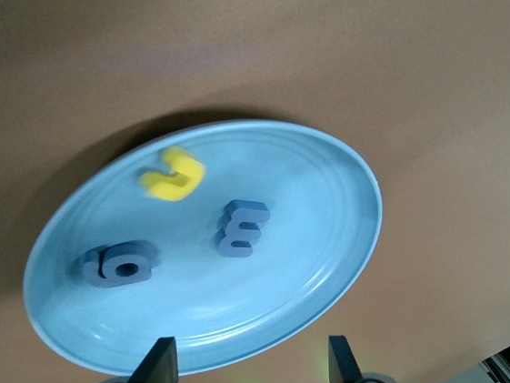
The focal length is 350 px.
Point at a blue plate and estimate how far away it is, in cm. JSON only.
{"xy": [226, 308], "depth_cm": 24.8}
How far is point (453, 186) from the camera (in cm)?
26.5
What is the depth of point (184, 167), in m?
0.155
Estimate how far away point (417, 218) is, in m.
0.277
